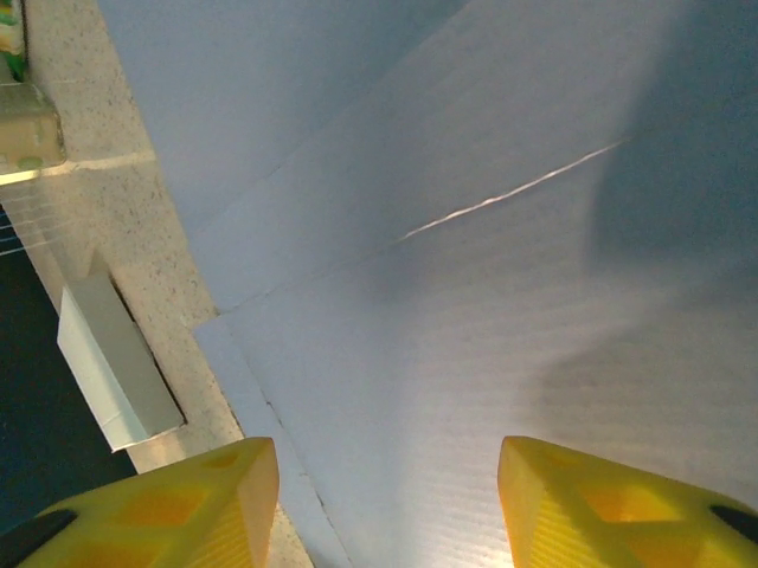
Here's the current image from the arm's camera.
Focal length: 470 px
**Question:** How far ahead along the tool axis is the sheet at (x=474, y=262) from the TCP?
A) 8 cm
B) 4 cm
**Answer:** B

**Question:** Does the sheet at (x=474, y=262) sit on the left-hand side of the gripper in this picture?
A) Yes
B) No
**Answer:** B

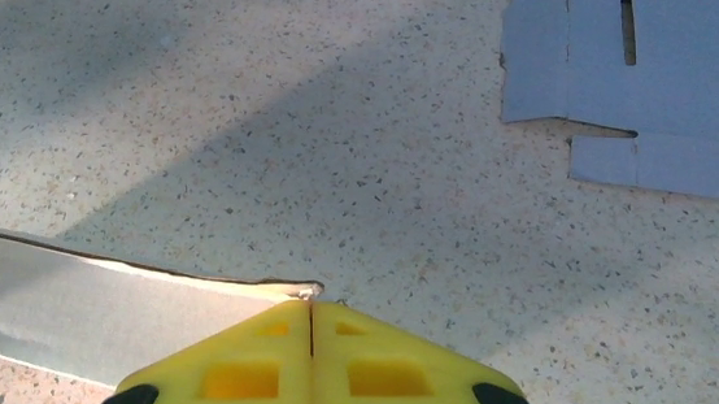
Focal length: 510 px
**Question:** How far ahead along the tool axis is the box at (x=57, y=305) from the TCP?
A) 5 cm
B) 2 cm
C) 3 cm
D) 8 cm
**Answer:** B

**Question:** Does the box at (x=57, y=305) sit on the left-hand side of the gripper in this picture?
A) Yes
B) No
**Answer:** A

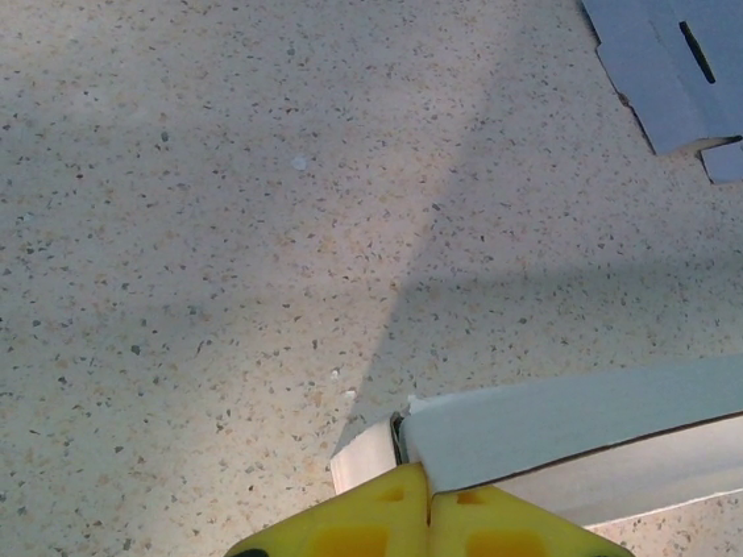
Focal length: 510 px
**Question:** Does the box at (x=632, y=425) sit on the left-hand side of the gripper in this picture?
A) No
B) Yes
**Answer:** A

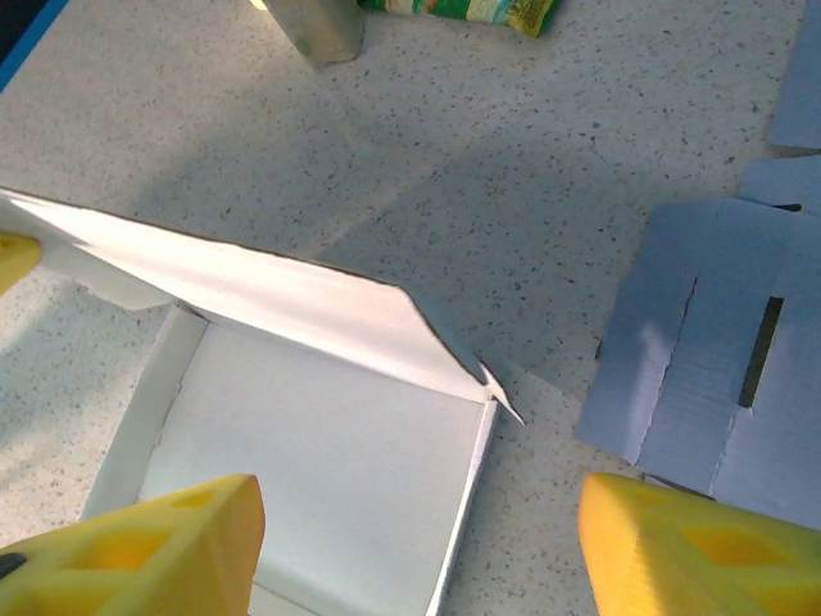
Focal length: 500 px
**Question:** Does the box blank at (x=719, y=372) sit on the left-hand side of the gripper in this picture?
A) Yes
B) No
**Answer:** B

